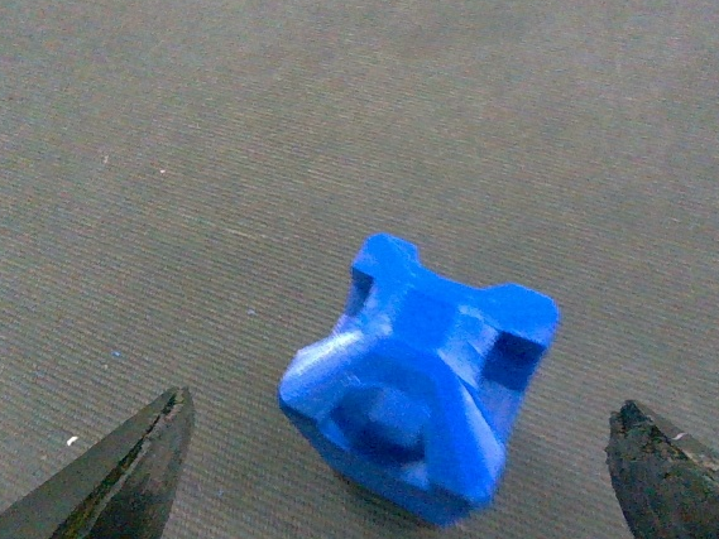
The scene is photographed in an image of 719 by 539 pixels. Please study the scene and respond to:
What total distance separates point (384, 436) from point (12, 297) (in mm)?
188

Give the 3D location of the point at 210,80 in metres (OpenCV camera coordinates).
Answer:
(-0.081, -0.103, 0.275)

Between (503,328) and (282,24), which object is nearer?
(503,328)

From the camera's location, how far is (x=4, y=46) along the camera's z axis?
0.984 feet

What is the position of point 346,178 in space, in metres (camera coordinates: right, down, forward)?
(-0.006, -0.042, 0.234)

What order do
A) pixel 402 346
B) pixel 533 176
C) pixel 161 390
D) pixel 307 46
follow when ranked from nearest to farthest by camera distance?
pixel 402 346, pixel 161 390, pixel 533 176, pixel 307 46

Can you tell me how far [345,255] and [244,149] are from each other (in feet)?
0.26

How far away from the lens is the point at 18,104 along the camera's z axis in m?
0.27

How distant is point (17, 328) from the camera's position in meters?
0.20

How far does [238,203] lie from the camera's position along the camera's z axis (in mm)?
230

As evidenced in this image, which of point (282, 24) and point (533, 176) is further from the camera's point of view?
point (282, 24)

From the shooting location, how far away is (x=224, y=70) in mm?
279

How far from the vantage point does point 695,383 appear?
0.18 m

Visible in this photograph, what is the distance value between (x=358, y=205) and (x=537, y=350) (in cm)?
13.8

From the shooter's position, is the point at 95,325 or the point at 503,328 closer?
the point at 503,328

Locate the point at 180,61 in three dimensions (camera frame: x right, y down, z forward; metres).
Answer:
(-0.101, -0.117, 0.285)

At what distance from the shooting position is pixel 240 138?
0.25 metres

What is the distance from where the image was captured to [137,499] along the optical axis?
0.07 meters

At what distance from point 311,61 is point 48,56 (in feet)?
0.51

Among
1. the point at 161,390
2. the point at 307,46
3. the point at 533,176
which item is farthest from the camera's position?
the point at 307,46

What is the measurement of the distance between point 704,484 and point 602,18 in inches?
11.17

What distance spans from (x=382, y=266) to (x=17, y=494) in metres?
0.16

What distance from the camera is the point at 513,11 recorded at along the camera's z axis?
0.958ft
